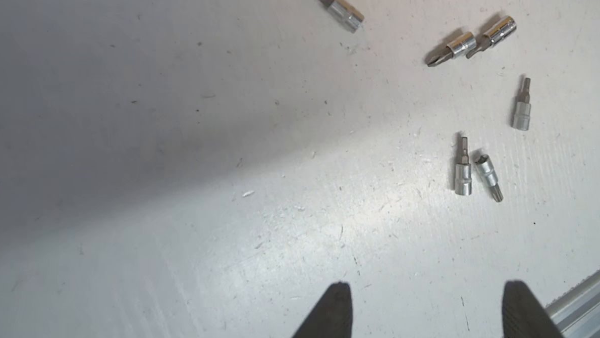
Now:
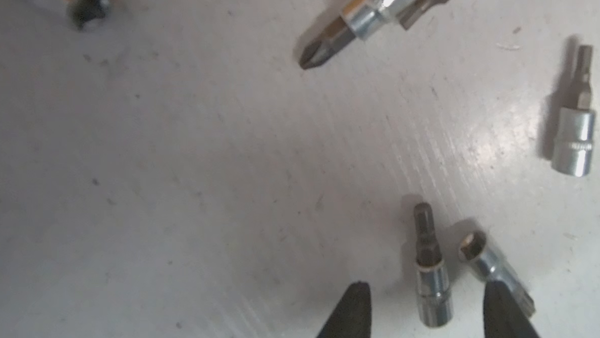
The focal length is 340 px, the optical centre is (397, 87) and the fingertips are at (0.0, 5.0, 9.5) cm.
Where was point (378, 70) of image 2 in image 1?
[452, 73]
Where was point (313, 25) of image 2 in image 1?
[433, 50]
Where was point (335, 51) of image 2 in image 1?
[442, 61]
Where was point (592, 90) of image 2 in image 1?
[530, 96]
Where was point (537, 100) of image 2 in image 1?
[508, 99]
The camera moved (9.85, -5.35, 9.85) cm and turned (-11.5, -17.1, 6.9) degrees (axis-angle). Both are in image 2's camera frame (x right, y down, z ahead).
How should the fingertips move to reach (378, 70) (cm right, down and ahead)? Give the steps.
Same point in image 1: (452, 73)
Lens distortion: small
Without the rotation = (452, 73) rotated by (11.5, 17.1, -6.9) degrees = (562, -17)
Shift in x = 562 − 378 = 184 px
Pixels from centre = 562 − 397 = 165 px
Depth = (focal length × move right − pixels from centre × move ahead) ÷ shift = (340 × 9.85 − 165 × 9.85) ÷ 184 = (3349 − 1625.25) ÷ 184 = 1723.75 ÷ 184 = 9.4 cm
Right of the camera = (x − centre x) × depth ÷ focal length = (378 − 397) × 9.4 ÷ 340 = -0.5 cm
Down from the camera = (y − centre y) × depth ÷ focal length = (70 − 87) × 9.4 ÷ 340 = -0.5 cm
From the fingertips = (right, down, depth) − fingertips = (-0.5, -0.5, 9.4) − (0.0, 5.0, 9.5) = (-0.5, -5.5, -0.1) cm
If I closed now, would that point be between the fingertips? no
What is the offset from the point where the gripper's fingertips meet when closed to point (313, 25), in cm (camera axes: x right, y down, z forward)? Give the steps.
Same point in image 1: (433, 50)
Lens distortion: small
Without the rotation = (433, 50) rotated by (11.5, 17.1, -6.9) degrees = (537, -39)
Shift in x = 537 − 313 = 224 px
Pixels from centre = 537 − 397 = 140 px
Depth = (focal length × move right − pixels from centre × move ahead) ÷ shift = (340 × 9.85 − 140 × 9.85) ÷ 224 = (3349 − 1379) ÷ 224 = 1970 ÷ 224 = 8.8 cm
Right of the camera = (x − centre x) × depth ÷ focal length = (313 − 397) × 8.8 ÷ 340 = -2.2 cm
Down from the camera = (y − centre y) × depth ÷ focal length = (25 − 87) × 8.8 ÷ 340 = -1.6 cm
From the fingertips = (right, down, depth) − fingertips = (-2.2, -1.6, 8.8) − (0.0, 5.0, 9.5) = (-2.2, -6.6, -0.7) cm
If I closed now, would that point be between the fingertips? no
